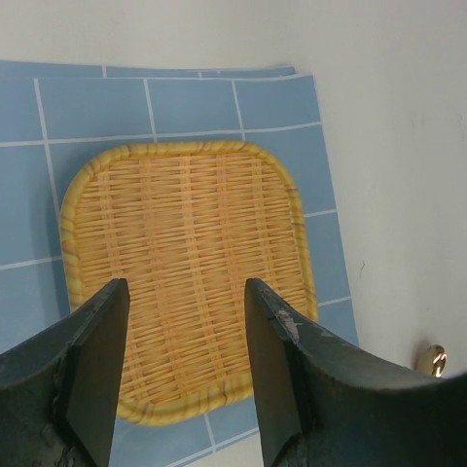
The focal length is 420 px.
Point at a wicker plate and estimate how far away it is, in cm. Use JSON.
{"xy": [183, 223], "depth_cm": 32.5}
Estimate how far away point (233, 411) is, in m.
0.334
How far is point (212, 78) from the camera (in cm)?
36.0
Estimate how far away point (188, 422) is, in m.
0.316
